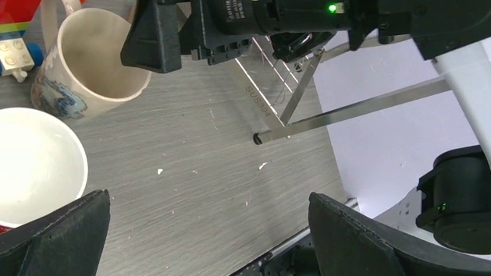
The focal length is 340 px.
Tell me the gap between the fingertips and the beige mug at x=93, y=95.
About 20.2 cm
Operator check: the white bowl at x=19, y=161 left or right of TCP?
Left
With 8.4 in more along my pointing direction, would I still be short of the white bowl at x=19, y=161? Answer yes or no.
No
